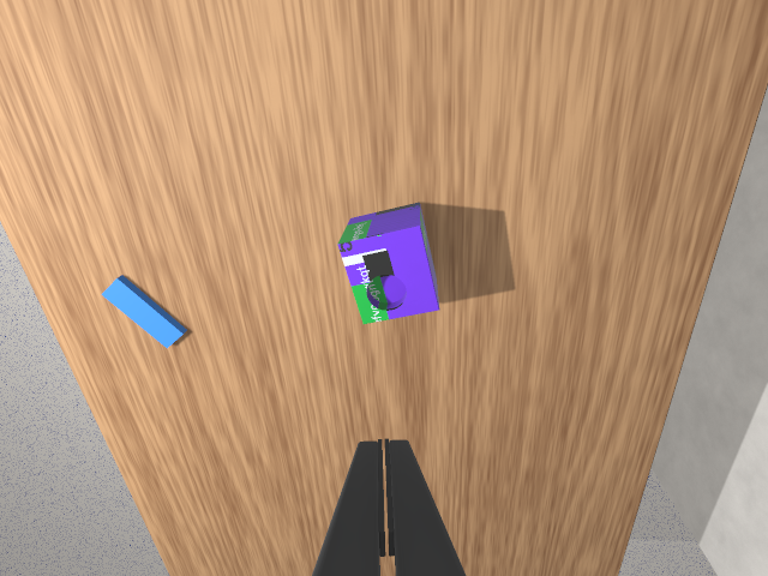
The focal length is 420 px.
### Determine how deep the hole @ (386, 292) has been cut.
approximately 1.1 centimeters

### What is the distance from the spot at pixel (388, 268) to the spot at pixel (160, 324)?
approximately 22.3 centimeters

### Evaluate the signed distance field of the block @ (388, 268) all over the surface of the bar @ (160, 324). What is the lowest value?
approximately 17.2 centimeters

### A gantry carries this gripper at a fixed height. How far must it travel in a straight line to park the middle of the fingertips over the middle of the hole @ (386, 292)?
approximately 1.4 centimeters

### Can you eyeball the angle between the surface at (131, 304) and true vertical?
approximately 90°

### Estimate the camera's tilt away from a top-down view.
approximately 26°

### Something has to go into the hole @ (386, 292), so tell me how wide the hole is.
approximately 2.7 centimeters

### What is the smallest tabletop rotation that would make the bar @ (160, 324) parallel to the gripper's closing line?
approximately 51°

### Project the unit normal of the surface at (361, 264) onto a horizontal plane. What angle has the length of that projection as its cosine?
approximately 90°

